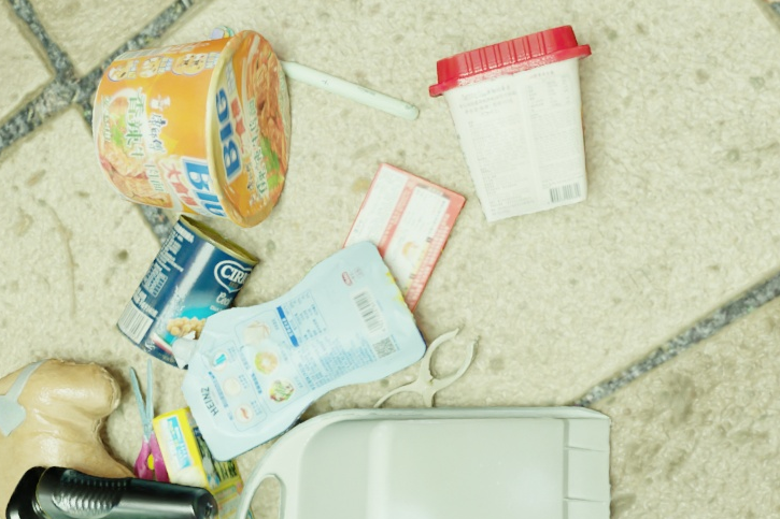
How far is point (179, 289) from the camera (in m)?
0.784
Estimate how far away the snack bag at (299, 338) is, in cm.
77.7
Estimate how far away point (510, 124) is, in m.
0.685
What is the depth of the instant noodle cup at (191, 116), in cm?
78.6
